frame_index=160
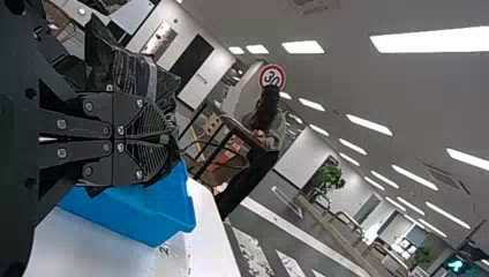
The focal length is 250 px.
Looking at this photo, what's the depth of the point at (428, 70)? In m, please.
2.63 m

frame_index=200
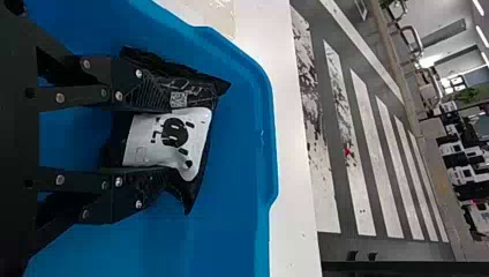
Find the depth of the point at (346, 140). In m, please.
2.34 m

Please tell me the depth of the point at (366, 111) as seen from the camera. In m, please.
3.04 m

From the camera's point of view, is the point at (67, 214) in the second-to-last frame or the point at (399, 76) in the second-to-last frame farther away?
the point at (399, 76) in the second-to-last frame

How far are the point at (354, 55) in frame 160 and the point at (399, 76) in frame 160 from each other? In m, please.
0.61 m

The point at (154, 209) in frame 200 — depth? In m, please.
0.18 m

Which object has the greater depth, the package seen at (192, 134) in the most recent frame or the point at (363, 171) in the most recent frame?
the point at (363, 171) in the most recent frame

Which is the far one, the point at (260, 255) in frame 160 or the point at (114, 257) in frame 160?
the point at (260, 255) in frame 160

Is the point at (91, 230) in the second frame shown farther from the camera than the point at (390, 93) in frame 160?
no

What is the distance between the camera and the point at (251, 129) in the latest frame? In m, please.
0.20 m

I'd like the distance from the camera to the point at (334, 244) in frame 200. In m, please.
1.65 m

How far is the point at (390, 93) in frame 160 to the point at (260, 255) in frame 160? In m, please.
2.71 m

